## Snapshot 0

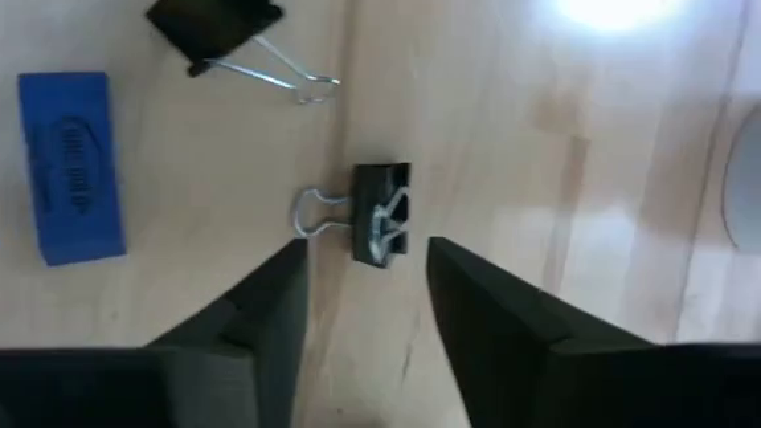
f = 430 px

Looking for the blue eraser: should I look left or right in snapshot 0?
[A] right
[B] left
B
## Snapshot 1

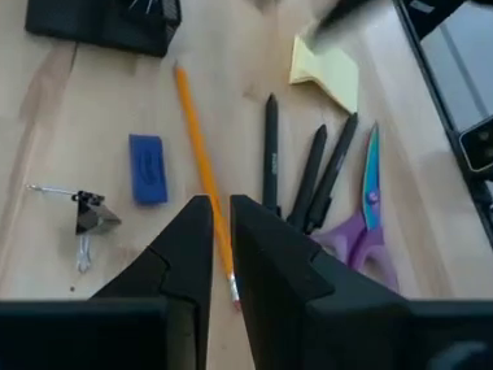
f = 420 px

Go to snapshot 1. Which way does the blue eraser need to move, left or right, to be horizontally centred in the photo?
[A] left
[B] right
B
